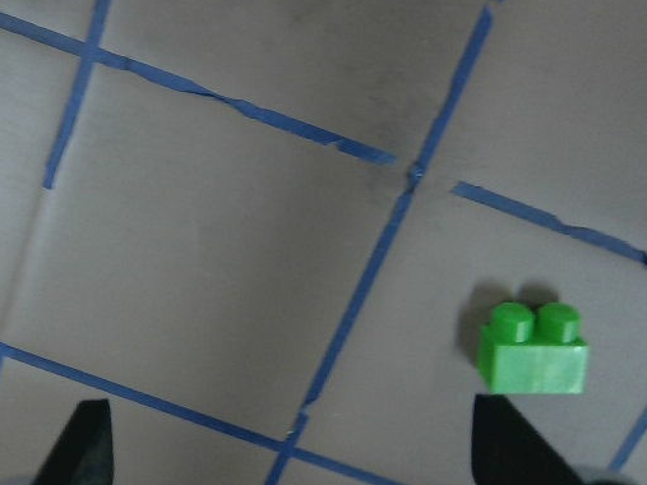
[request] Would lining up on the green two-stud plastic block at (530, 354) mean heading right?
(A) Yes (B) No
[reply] A
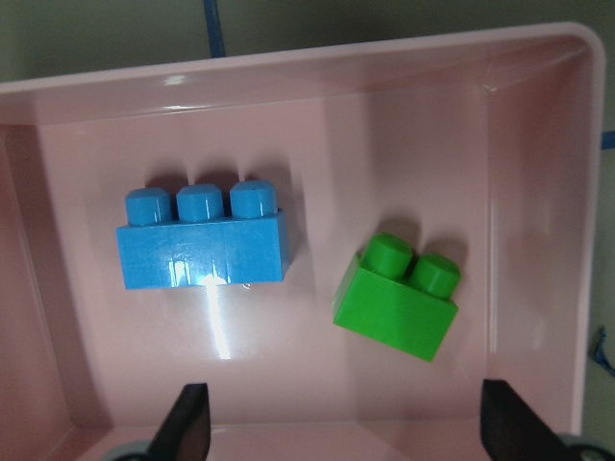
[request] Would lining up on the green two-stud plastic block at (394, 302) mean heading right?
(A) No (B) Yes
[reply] B
